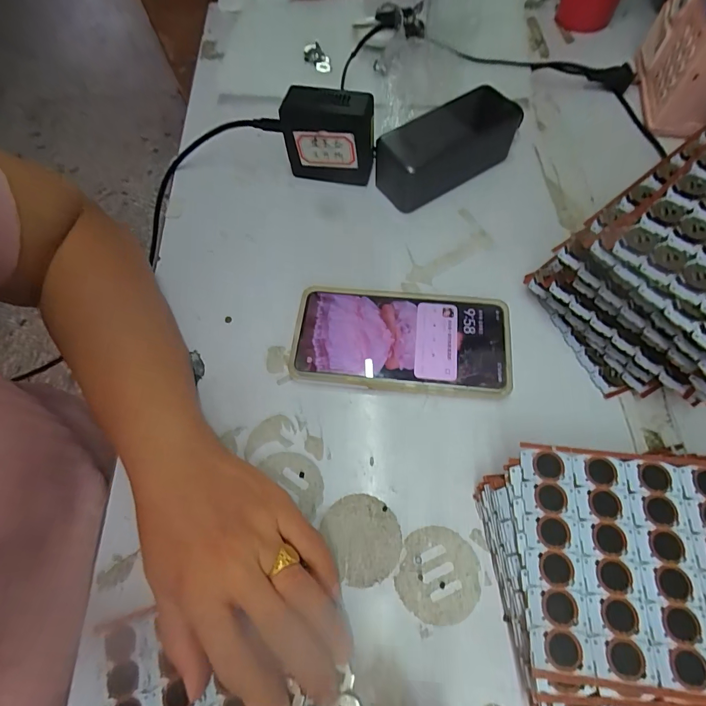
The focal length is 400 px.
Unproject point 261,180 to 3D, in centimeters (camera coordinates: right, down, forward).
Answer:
(-9.4, -17.7, 40.6)

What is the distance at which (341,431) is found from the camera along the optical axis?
289 millimetres

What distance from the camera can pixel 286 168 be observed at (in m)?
0.388

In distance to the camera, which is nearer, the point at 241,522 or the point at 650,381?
the point at 241,522

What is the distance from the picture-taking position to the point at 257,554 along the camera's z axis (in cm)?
22.0

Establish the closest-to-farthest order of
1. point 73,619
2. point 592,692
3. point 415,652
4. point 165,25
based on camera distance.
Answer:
point 592,692 → point 415,652 → point 73,619 → point 165,25

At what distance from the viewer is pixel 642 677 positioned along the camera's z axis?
194 mm

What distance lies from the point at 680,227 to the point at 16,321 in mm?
630

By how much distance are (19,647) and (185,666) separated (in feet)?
0.374

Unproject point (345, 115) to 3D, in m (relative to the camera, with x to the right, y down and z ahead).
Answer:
(-0.006, -0.196, 0.325)

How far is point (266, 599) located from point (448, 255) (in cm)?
29.2

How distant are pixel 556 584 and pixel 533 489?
48 millimetres

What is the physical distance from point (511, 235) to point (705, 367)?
0.189 metres

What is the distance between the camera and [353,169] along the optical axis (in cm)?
37.2

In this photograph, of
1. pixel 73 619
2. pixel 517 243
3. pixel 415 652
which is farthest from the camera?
pixel 517 243

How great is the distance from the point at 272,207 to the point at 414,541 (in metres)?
0.344

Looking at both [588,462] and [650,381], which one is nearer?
[588,462]

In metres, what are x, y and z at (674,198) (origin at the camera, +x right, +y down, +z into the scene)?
(0.203, -0.098, 0.249)

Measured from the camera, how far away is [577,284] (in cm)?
27.9

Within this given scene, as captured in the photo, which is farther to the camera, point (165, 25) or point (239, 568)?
point (165, 25)

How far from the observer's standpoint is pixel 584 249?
0.266 meters

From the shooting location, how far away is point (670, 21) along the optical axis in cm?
40.0

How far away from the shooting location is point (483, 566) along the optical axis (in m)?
0.253
